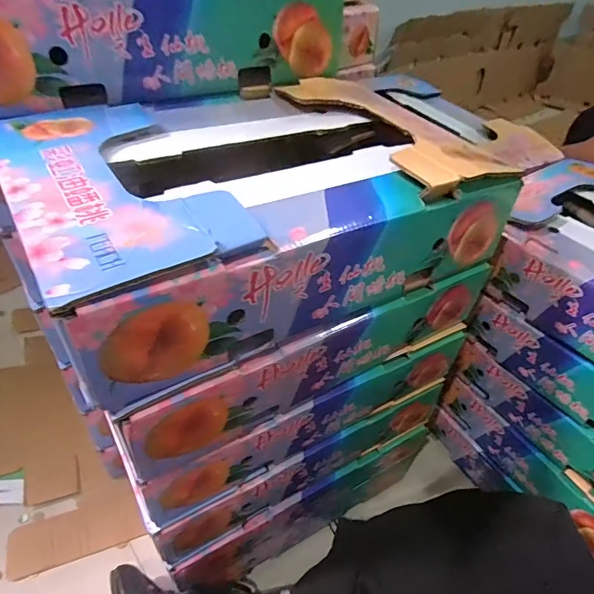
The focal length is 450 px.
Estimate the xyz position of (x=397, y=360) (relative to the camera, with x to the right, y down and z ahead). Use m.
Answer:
(0.115, 0.073, 0.499)

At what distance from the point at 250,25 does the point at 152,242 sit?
0.31m

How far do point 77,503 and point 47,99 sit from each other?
61.0 centimetres

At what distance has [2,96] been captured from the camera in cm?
39.8

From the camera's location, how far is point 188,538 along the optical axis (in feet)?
1.53

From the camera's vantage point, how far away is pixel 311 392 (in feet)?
1.40

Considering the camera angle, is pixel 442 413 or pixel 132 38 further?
pixel 442 413

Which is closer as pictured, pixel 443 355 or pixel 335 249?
pixel 335 249

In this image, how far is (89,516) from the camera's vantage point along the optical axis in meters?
0.71

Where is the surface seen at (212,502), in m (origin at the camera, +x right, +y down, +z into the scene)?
(-0.087, 0.214, 0.451)

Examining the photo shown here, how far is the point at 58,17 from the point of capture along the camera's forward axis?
0.39 metres

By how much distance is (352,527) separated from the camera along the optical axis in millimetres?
694

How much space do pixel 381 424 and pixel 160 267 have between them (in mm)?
419

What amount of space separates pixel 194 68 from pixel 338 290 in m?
0.28

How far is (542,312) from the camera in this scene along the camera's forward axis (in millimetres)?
532

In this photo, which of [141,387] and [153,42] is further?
[153,42]

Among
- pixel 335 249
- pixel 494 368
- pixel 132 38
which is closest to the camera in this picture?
pixel 335 249

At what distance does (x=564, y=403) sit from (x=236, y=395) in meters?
0.44

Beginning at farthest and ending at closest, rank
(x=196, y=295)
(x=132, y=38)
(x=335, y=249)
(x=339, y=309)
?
1. (x=132, y=38)
2. (x=339, y=309)
3. (x=335, y=249)
4. (x=196, y=295)

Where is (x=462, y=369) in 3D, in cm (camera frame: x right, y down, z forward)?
(26.8, 11.9, 70.7)

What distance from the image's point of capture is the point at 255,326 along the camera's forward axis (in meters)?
0.33

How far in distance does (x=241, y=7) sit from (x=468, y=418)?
0.66m

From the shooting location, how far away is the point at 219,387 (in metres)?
0.34
